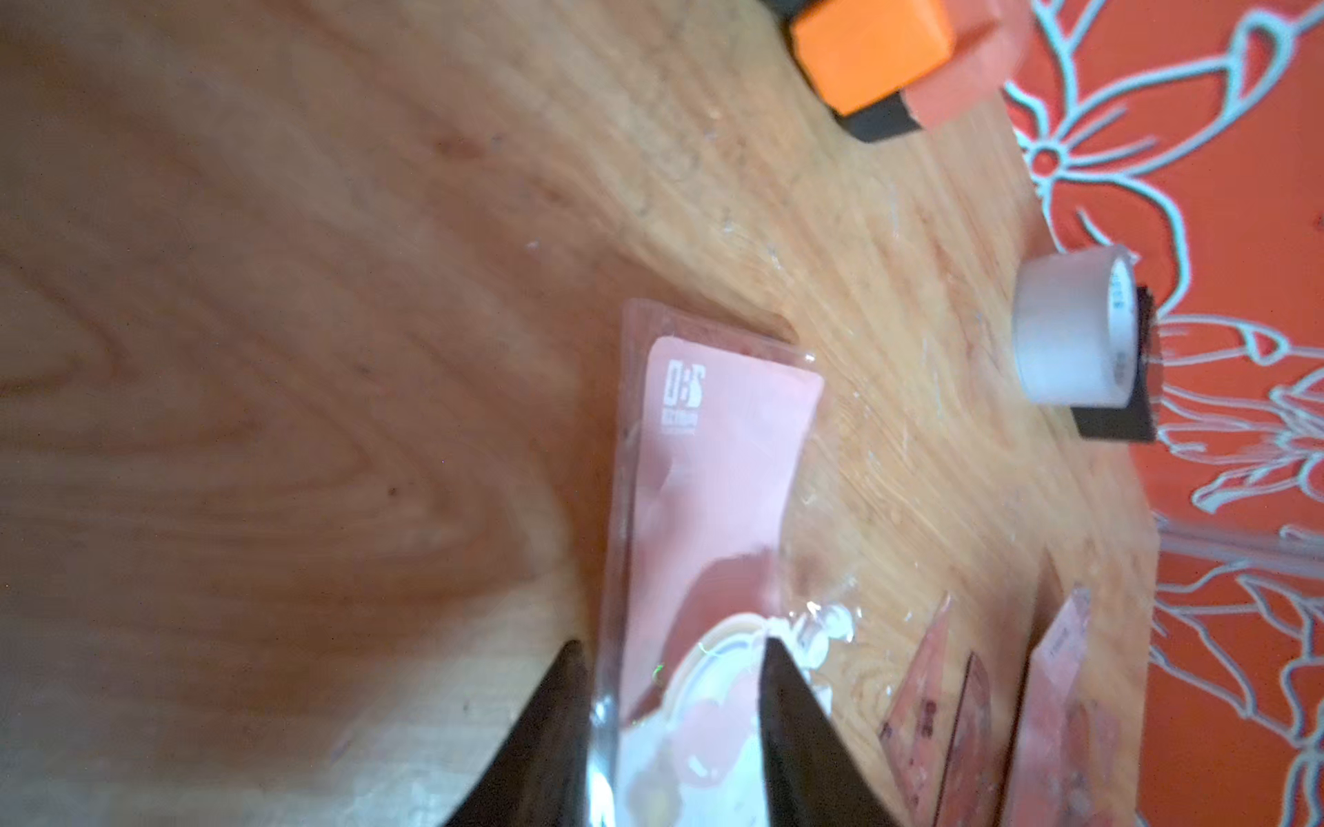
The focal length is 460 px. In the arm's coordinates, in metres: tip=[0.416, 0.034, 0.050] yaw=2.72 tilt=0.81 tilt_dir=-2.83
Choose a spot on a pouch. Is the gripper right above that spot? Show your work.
Pouch: pixel (717, 486)
Going straight down, the gripper lands at: (593, 612)
Gap right in the image ≈ 0.039 m
Gap up in the image ≈ 0.027 m
Image right, in the arm's axes = (cos(yaw), sin(yaw)) = (cos(2.72), sin(2.72)) = (-0.912, 0.409)
Image up, in the arm's axes = (-sin(yaw), cos(yaw)) = (-0.409, -0.912)
Move = gap right × image right + gap up × image up = 0.039 × (-0.912, 0.409) + 0.027 × (-0.409, -0.912) = (-0.047, -0.009) m
Goal = tip + move = (0.416, 0.034) + (-0.047, -0.009) = (0.369, 0.025) m
Distance to move = √((-0.047)² + (-0.009)²) = 0.048 m
Lined up (within 0.02 m)? 0.048 ≥ 0.02, so no
